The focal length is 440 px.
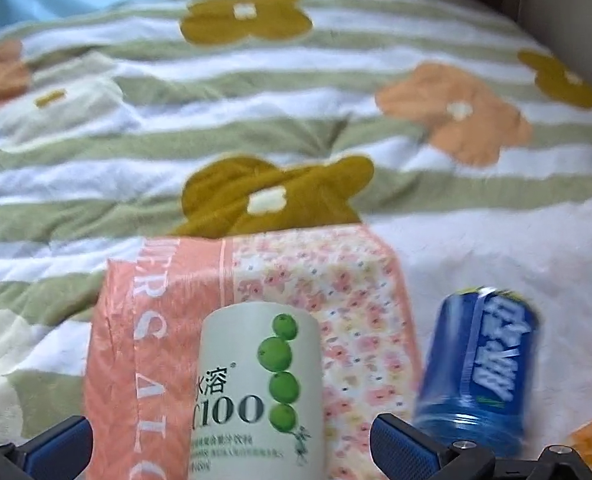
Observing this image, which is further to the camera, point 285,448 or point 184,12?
point 184,12

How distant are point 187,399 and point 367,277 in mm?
135

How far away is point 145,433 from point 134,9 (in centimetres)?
95.0

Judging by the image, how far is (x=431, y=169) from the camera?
1.970ft

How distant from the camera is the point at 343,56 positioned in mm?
772

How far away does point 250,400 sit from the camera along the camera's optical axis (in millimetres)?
170

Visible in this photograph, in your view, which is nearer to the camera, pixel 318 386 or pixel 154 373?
pixel 318 386

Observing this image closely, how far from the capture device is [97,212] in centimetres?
55.1

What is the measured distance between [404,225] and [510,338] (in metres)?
0.17

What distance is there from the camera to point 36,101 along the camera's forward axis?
690 mm

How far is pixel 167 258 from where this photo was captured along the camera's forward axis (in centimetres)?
29.3

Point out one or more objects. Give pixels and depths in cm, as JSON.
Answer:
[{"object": "blue cup", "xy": [479, 370], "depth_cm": 18.5}, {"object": "flowered quilt", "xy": [181, 105], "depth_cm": 67.8}, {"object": "pale green-label cup", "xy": [257, 405], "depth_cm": 16.9}, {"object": "pink floral cloth", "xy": [135, 381], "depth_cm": 22.2}]

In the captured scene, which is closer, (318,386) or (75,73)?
(318,386)

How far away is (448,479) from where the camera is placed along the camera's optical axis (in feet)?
0.26

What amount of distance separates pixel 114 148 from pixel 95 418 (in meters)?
0.50

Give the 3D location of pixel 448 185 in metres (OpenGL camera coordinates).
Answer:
(0.215, 0.082, -0.592)

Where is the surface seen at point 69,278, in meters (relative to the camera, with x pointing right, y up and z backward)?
(-0.267, -0.040, -0.472)

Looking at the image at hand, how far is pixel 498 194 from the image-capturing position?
588 millimetres
